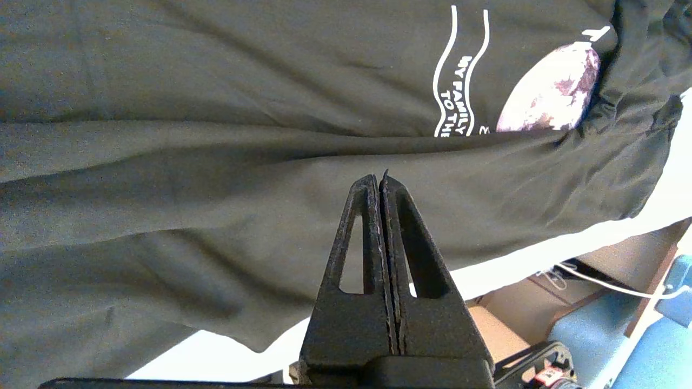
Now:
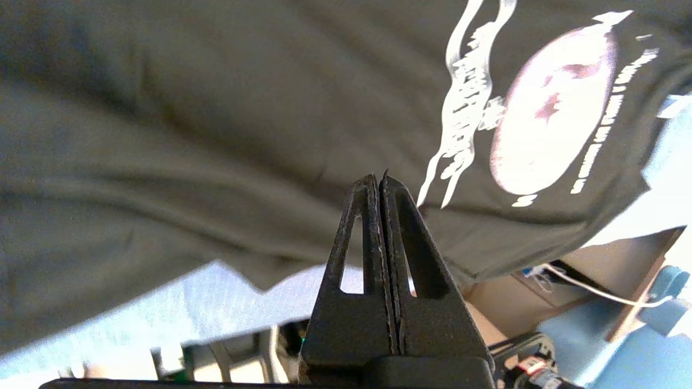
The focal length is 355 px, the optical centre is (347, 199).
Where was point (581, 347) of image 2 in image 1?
[600, 343]
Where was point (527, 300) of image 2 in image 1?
[541, 299]
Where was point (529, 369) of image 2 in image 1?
[547, 381]
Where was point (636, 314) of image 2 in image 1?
[653, 306]
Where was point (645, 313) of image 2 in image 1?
[663, 304]
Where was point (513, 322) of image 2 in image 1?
[528, 323]
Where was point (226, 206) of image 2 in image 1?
[209, 272]
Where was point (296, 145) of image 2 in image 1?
[277, 201]
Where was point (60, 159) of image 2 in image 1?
[28, 253]
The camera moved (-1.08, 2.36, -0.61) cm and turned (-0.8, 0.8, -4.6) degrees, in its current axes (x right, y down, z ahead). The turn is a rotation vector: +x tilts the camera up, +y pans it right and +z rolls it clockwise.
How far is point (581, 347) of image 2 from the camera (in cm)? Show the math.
In image 1: (600, 343)
Lens distortion: small
With the camera's turn undone = (600, 343) rotated by (0.8, -0.8, 4.6) degrees = (579, 355)
Shift in y = 355 − 347 = 8 px, too small to triangulate
Depth by eye ≈ 103.8 cm
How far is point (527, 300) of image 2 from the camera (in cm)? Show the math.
In image 1: (541, 299)
Lens distortion: small
With the camera's turn undone = (541, 299) rotated by (0.8, -0.8, 4.6) degrees = (526, 308)
Shift in y = 308 − 300 = 8 px, too small to triangulate
Depth by eye ≈ 111.9 cm
